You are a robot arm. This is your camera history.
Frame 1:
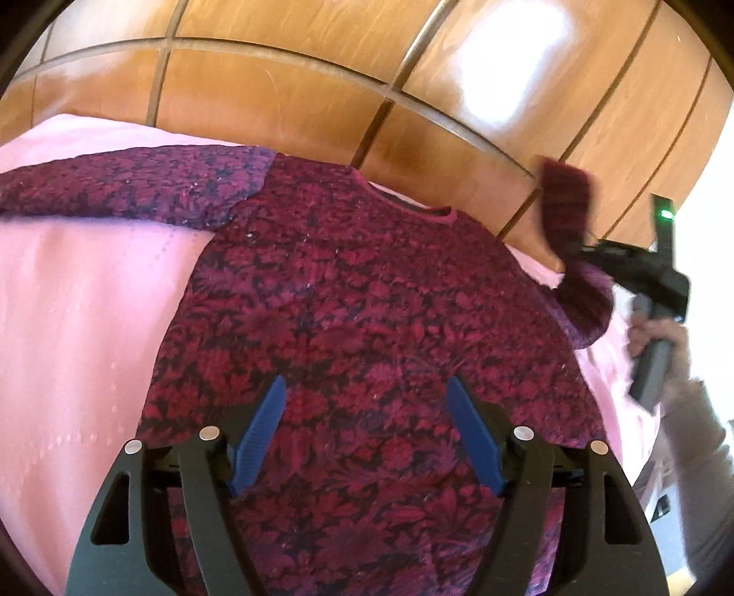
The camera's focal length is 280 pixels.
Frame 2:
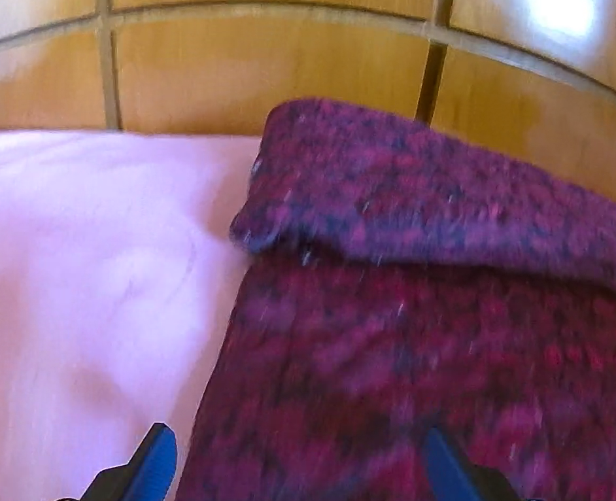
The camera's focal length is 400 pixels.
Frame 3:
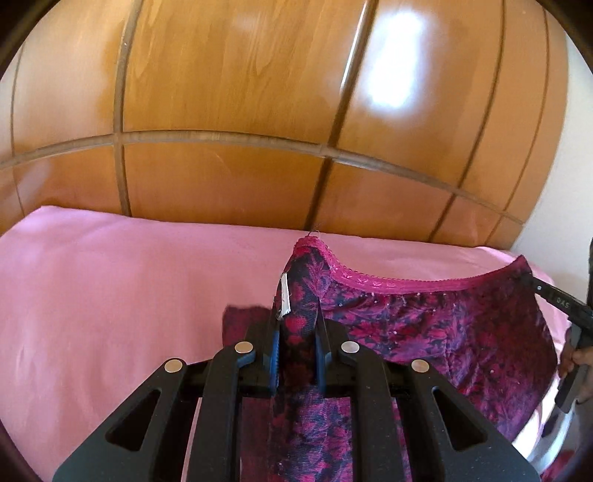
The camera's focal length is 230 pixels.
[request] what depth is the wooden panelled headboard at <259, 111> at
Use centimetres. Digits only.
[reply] 29.0
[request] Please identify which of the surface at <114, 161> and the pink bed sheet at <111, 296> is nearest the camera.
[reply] pink bed sheet at <111, 296>
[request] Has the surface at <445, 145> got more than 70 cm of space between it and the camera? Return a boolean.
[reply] false
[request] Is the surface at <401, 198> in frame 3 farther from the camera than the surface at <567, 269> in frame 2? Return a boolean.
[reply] true
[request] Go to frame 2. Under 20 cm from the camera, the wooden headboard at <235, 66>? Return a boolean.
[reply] false
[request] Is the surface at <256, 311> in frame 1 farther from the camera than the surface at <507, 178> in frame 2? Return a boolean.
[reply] false
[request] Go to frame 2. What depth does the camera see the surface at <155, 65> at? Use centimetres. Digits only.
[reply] 43.2
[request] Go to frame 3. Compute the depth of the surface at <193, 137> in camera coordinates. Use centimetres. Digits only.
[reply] 29.0
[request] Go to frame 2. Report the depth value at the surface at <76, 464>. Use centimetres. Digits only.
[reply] 12.3
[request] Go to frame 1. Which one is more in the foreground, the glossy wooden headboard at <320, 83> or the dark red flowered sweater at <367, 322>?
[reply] dark red flowered sweater
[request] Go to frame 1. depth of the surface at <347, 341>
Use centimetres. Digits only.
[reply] 16.6
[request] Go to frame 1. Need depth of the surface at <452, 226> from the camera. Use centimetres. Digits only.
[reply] 34.6
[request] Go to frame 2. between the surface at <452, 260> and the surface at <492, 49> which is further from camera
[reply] surface at <492, 49>
